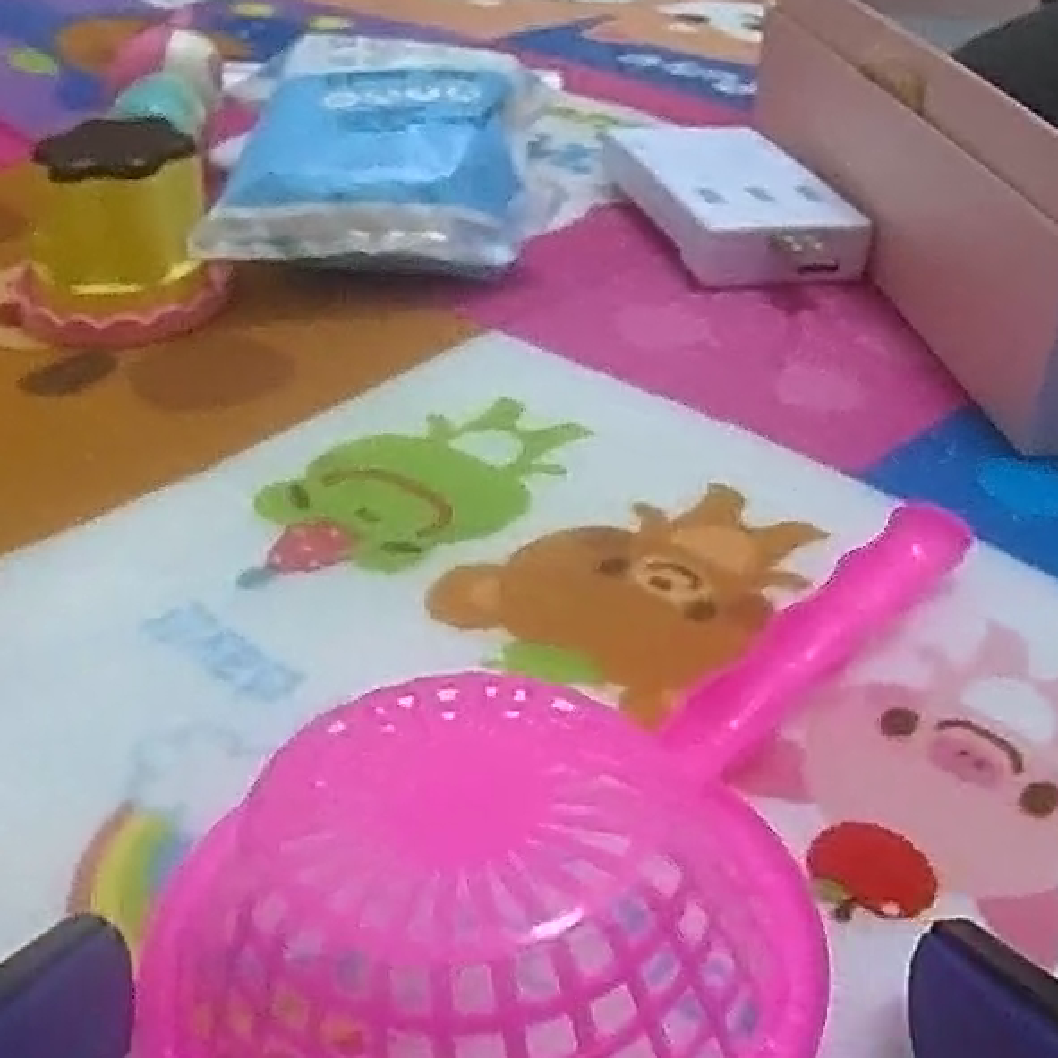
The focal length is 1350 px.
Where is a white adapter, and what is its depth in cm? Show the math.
Position in the image: (738, 204)
Opposite edges: (634, 206), (853, 206)
Span in the image = 853 - 634 = 219 px
True span ≈ 5.8 cm
Depth = focal length · true span / span in the image = 1350 · 5.8 / 219 = 35.8 cm
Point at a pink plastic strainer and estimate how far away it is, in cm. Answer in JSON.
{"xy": [496, 1046], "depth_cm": 12.4}
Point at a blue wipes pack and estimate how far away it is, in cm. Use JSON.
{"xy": [380, 169], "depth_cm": 30.7}
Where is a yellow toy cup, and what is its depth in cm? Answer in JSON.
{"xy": [120, 240], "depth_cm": 29.4}
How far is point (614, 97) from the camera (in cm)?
46.6
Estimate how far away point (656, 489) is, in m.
0.252
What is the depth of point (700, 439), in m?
0.268
